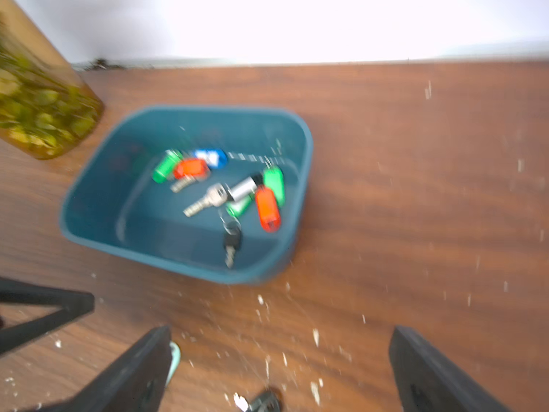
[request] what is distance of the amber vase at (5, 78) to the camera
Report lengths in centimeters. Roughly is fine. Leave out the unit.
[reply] 32
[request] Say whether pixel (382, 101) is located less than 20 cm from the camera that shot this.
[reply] Nope.
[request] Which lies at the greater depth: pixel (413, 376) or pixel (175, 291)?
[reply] pixel (175, 291)
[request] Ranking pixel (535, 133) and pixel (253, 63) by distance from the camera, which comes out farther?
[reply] pixel (253, 63)
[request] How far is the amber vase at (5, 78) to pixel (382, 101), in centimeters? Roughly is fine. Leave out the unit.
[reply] 51
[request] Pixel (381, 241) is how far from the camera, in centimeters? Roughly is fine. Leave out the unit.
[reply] 24
